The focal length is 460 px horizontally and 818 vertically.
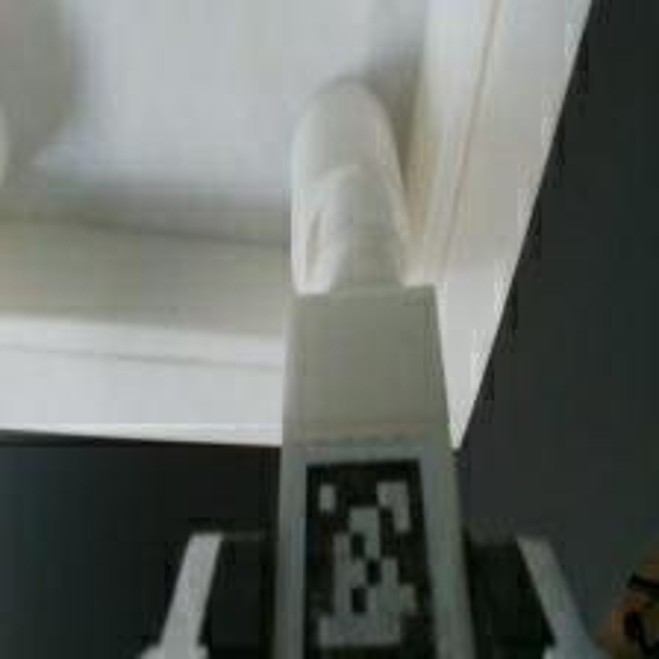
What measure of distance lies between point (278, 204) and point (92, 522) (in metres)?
0.13

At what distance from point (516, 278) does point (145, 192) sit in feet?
0.41

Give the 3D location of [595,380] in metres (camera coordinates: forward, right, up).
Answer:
(0.190, 0.106, -0.013)

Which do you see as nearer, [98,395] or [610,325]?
[98,395]

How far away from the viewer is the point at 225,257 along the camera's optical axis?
0.471 feet

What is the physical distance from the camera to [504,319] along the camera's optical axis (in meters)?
0.17

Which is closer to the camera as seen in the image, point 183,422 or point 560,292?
point 183,422

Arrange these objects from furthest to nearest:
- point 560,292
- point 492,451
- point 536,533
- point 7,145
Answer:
point 536,533 → point 492,451 → point 560,292 → point 7,145

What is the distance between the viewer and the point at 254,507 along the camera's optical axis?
0.21 m

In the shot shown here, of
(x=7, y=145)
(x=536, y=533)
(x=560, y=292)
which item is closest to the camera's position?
(x=7, y=145)

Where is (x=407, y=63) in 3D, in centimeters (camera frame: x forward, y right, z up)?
(13.1, 2.1, 4.1)

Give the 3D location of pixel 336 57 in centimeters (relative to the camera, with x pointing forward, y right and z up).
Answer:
(13.0, 0.1, 4.2)

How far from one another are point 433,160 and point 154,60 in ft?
0.25

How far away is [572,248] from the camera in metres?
0.16

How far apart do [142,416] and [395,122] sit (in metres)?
0.09

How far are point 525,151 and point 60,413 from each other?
5.42 inches

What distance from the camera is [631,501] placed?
224 millimetres

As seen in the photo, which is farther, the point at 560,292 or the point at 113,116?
the point at 560,292

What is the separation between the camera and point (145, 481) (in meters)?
0.20

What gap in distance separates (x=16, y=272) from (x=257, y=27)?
7.8 centimetres

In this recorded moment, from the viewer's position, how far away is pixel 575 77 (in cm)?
14.0

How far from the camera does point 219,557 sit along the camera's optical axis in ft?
0.25

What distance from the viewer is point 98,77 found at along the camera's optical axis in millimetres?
128
